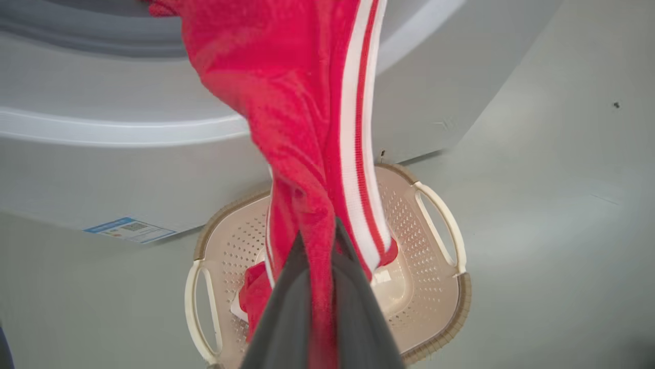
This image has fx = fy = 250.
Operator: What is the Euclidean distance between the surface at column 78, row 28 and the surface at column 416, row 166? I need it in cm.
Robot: ~48.3 centimeters
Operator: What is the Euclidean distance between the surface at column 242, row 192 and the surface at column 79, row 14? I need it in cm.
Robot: ~24.1 centimeters
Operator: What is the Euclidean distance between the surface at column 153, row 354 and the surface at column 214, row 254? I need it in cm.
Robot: ~19.7 centimeters
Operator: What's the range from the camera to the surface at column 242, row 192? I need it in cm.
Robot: ~35.2 centimeters
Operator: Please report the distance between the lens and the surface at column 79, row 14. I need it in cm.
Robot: ~13.6 centimeters
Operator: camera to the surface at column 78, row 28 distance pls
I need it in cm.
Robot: ~14.4 centimeters
